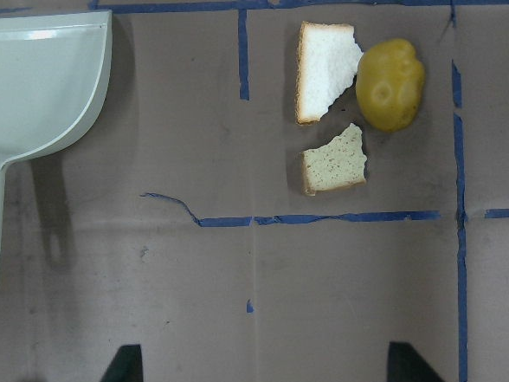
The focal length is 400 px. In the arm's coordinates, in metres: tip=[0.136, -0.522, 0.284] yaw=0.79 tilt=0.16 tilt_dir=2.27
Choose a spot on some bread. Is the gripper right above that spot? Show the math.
Bread: at (329, 52)
Going straight down, the gripper lands at: (242, 272)
Offset right in the image ≈ 0.096 m
Offset up in the image ≈ 0.234 m
Image right, in the arm's axes = (cos(yaw), sin(yaw)) = (cos(0.79), sin(0.79)) = (0.704, 0.710)
Image up, in the arm's axes = (-sin(yaw), cos(yaw)) = (-0.710, 0.704)
Move = offset right × image right + offset up × image up = 0.096 × (0.704, 0.710) + 0.234 × (-0.710, 0.704) = (-0.099, 0.233) m
New position = tip + move = (0.136, -0.522) + (-0.099, 0.233) = (0.037, -0.289) m
Length of the move = √((-0.099)² + 0.233²) = 0.253 m
Lined up (within 0.02 m)? 0.253 ≥ 0.02, so no
